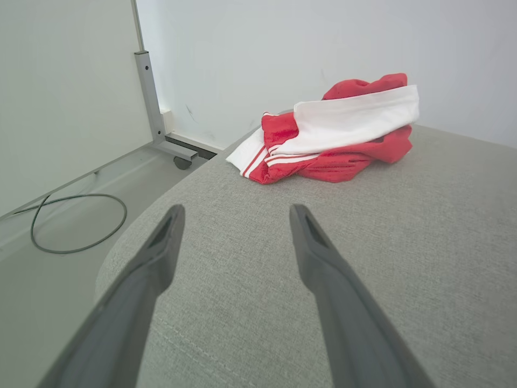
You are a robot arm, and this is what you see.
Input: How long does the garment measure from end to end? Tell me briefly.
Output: I'd guess 21.4 centimetres.
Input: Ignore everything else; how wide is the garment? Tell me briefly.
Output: 10.2 centimetres wide.
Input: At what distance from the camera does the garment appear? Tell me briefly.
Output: About 31.5 centimetres.
